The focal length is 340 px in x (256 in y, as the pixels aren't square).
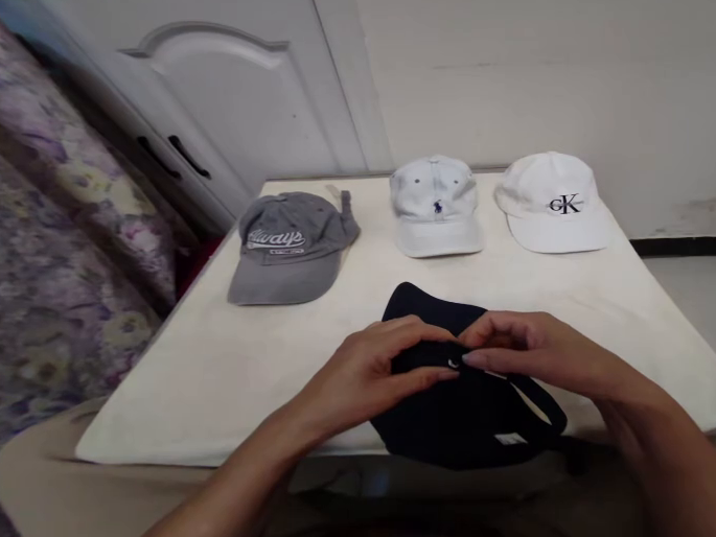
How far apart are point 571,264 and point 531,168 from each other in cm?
21.6

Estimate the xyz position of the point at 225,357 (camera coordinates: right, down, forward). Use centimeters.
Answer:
(-15.3, 14.3, 48.0)

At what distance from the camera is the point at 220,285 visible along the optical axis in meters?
0.585

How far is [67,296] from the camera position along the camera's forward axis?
2.215 ft

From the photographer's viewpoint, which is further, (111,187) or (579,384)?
(111,187)

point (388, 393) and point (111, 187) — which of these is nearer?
point (388, 393)

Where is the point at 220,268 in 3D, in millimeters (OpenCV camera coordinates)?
(-203, -2, 607)

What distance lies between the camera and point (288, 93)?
691mm

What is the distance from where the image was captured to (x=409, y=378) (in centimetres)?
24.9

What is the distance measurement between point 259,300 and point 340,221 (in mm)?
195

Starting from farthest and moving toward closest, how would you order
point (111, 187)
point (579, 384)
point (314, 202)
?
1. point (111, 187)
2. point (314, 202)
3. point (579, 384)

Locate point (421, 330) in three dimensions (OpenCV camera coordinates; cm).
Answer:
(4.8, 6.3, 25.7)

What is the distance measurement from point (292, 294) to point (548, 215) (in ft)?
1.381

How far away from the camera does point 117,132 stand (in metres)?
0.863

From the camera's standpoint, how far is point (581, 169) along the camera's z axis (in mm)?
466

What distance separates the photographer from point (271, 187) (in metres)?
0.778

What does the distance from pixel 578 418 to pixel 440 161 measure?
1.647 feet

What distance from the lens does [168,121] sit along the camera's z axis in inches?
31.93

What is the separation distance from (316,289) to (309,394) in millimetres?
280

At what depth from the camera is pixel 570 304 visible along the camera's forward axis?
40.2 centimetres

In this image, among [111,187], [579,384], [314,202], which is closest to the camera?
[579,384]

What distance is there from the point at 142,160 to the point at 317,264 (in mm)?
649
